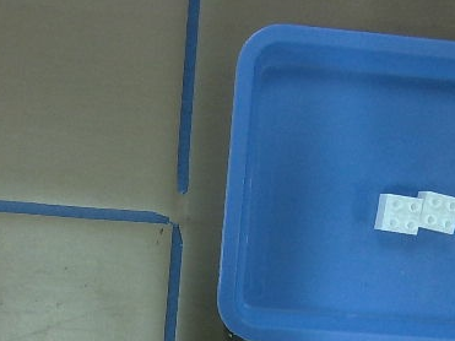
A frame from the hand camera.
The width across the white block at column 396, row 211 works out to 3.7 centimeters.
